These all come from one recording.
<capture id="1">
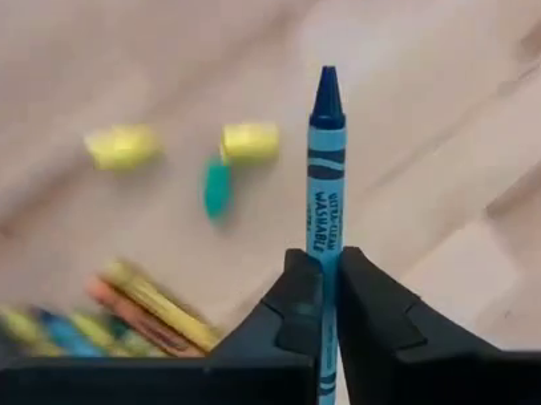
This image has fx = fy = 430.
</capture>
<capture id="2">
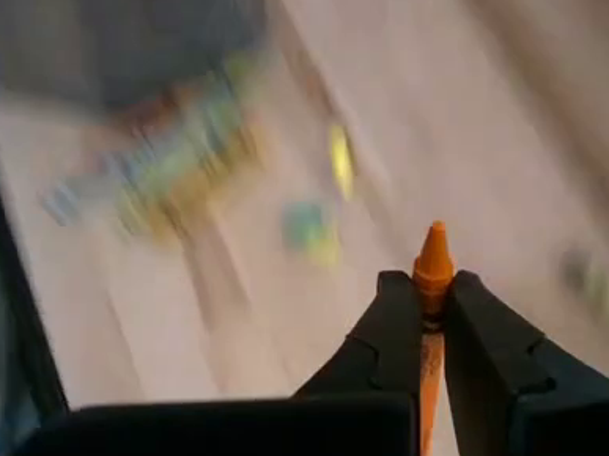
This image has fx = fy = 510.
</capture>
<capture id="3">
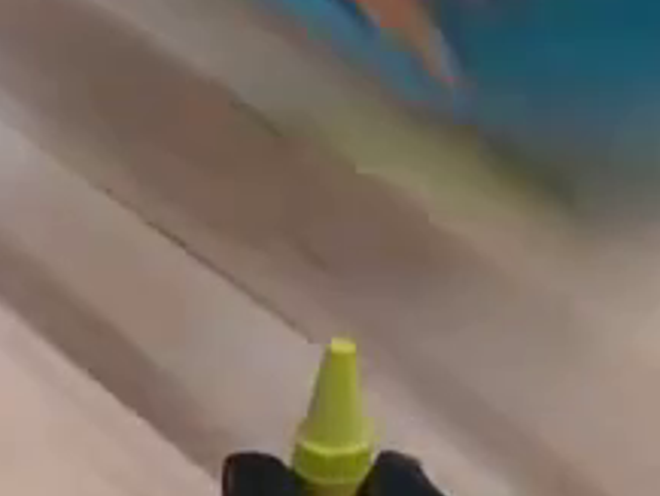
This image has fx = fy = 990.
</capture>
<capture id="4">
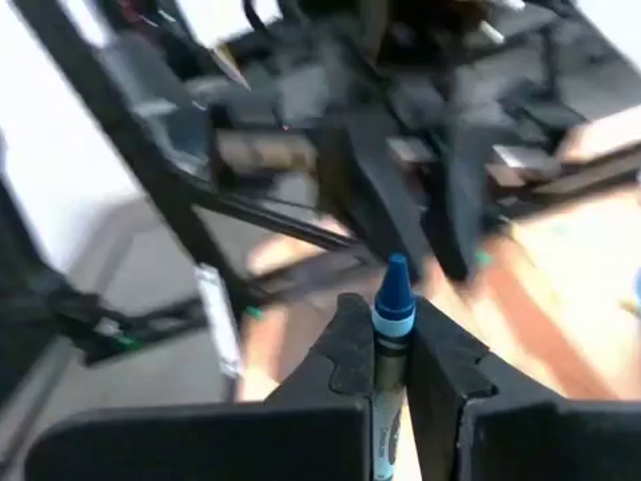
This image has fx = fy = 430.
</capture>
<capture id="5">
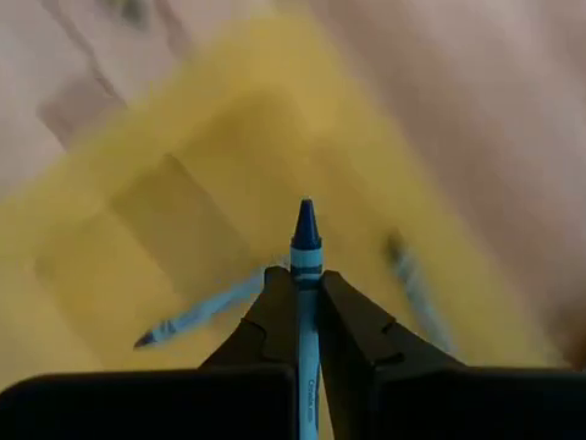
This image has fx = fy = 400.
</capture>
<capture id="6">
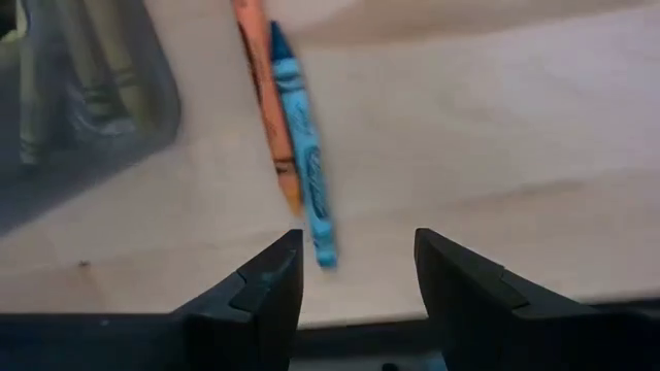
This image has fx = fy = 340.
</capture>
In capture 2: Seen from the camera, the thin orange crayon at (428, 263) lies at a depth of 94 mm.
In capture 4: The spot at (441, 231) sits 174 mm from the camera.
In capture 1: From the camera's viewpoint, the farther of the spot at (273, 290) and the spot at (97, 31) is the spot at (97, 31).
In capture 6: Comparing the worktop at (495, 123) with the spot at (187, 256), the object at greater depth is the spot at (187, 256).
